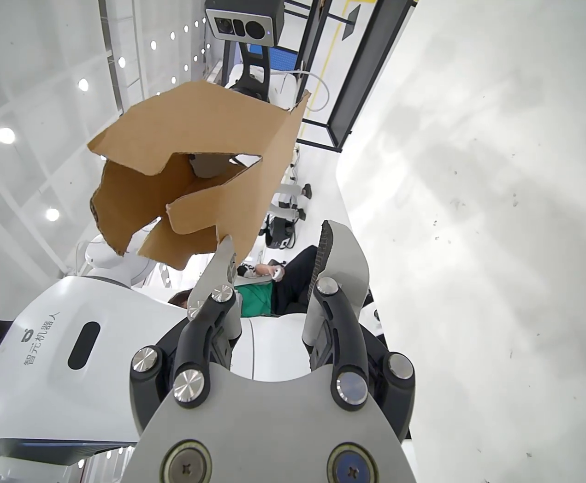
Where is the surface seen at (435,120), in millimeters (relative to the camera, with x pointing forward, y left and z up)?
(306, -203, 173)

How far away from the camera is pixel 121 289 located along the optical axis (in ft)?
1.245

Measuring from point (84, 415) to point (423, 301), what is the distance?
0.475 m

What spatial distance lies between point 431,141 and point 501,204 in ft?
0.468

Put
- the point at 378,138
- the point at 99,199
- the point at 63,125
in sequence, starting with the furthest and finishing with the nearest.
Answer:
the point at 63,125 → the point at 378,138 → the point at 99,199

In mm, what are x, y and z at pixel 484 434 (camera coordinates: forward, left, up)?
(202, -186, -188)

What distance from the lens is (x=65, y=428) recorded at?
24.8 cm

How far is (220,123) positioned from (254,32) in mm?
129

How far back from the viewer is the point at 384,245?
39.4cm

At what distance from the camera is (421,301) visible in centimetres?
30.4

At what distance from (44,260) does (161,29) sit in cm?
455.2

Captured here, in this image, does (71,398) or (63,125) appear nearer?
(71,398)

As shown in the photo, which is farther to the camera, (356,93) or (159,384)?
(356,93)

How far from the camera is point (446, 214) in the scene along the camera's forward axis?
28.0 centimetres

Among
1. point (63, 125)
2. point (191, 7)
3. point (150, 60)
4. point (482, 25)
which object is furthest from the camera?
point (191, 7)

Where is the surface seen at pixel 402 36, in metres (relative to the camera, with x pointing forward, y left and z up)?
(0.382, -0.207, 0.386)

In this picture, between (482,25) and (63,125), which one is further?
(63,125)

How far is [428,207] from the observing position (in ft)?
1.013

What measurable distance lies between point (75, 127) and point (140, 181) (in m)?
4.394

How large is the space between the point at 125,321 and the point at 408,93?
0.610m

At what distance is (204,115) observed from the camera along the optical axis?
0.127 metres

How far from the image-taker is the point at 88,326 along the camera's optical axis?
312 millimetres

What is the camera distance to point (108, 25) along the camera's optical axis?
2724 mm
